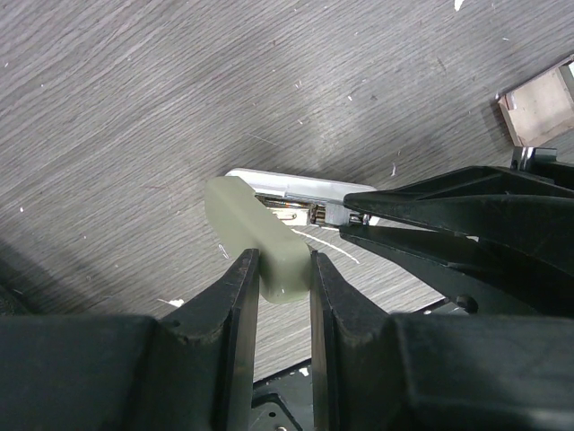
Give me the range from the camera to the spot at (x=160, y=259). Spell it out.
twenty-six centimetres
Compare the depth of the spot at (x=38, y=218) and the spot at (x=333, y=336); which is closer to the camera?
the spot at (x=333, y=336)
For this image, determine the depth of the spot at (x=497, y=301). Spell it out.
fourteen centimetres
